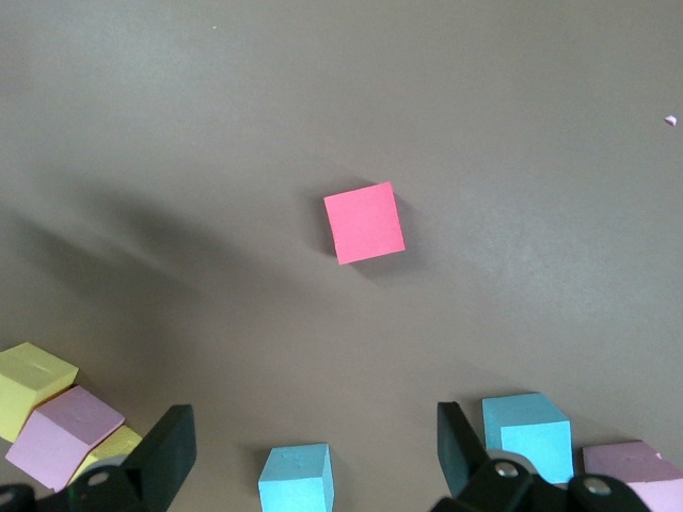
tool-frame planar TCP move to the light blue block: left: 0.03 meters and down: 0.17 meters
forward distance from the fingertips along the gripper's pointing direction to the light blue block: 0.20 meters
